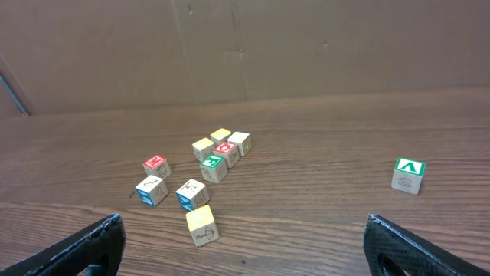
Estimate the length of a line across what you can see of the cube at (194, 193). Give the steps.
Physical span ≈ 4.0 cm
Opposite edges: (178, 200), (206, 188)
Span in pixels = √((206 − 178)² + (200 − 188)²) = 30 px
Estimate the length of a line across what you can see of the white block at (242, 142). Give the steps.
Physical span ≈ 4.1 cm
Opposite edges: (233, 133), (249, 149)
Span in pixels = √((249 − 233)² + (149 − 133)²) = 23 px
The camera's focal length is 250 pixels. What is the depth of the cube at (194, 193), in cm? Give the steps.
Distance = focal length × physical span / span in pixels = 250 × 4.0 / 30 = 33.3 cm
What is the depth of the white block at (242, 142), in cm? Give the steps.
Distance = focal length × physical span / span in pixels = 250 × 4.1 / 23 = 44.6 cm
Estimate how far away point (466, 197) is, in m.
0.29
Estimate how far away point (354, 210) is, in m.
0.30
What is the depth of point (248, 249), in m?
0.28
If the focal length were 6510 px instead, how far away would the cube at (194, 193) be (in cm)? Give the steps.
Distance = focal length × physical span / span in pixels = 6510 × 4.0 / 30 = 868.0 cm
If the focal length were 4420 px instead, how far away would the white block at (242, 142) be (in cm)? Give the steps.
Distance = focal length × physical span / span in pixels = 4420 × 4.1 / 23 = 787.9 cm
